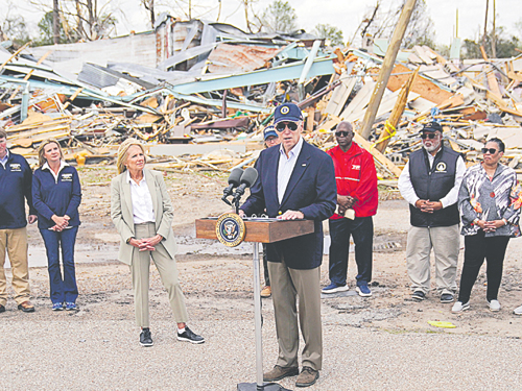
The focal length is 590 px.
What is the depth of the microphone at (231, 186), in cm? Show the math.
Opposite edges: (239, 167), (225, 203)
Actual span parallel to the image plane ≈ 26.9 cm
Span in pixels = √((239 − 225)² + (203 − 167)²) = 39 px
Depth = focal length × actual span ÷ span in pixels = 590 × 26.9 ÷ 39 = 406.9 cm
